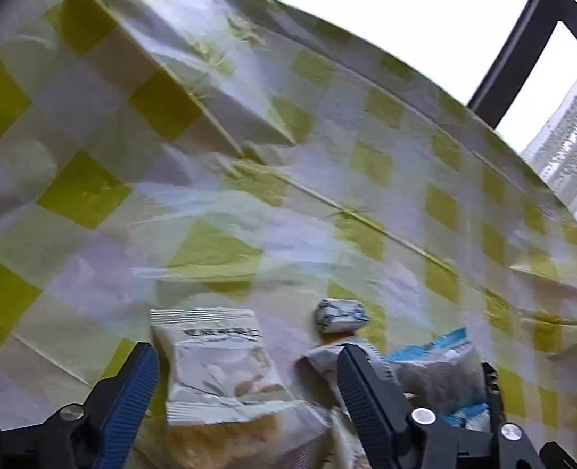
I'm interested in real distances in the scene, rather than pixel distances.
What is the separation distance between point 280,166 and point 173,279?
17.9cm

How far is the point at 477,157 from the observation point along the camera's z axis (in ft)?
1.540

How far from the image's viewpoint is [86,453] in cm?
5.3

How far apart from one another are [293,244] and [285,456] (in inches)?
6.50

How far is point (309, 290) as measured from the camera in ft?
0.783

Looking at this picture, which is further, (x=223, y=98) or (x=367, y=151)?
(x=367, y=151)

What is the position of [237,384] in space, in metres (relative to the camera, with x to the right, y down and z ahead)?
(-0.023, 0.070, 0.141)

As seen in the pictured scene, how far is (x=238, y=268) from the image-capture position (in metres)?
0.225

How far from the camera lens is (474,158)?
1.526 feet

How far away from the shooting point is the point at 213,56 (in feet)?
1.047

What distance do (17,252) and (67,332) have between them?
67 millimetres

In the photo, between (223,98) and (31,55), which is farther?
(223,98)

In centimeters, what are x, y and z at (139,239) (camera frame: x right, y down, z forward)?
(-9.9, 0.2, 20.3)

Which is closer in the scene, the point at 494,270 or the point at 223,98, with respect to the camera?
the point at 223,98

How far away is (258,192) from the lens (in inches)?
11.56

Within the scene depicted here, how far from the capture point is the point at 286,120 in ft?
1.200

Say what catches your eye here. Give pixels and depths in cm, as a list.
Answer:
- small silver-wrapped candy (340, 314): 21.6 cm
- blue-trimmed bag (438, 374): 18.4 cm
- pale cracker pack (215, 374): 13.9 cm

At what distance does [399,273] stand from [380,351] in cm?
10.0
